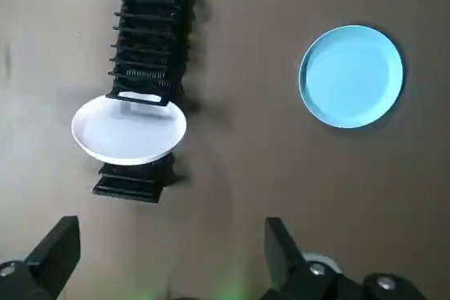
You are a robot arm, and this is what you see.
jaw tips to the white plate at (119, 132) forward along the gripper's pointing direction: 36.7 centimeters
hand lateral shift for the white plate at (119, 132): left: 11.3 centimeters
